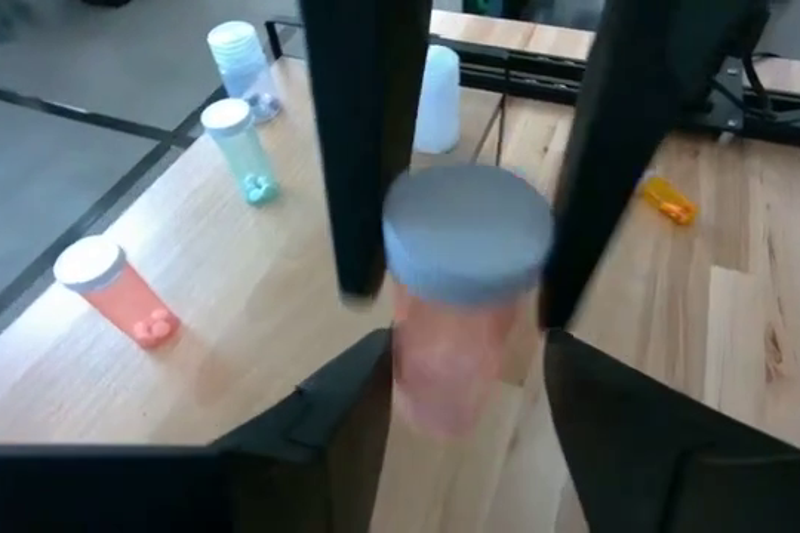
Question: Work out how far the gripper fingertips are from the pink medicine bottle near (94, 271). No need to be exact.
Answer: 180 millimeters.

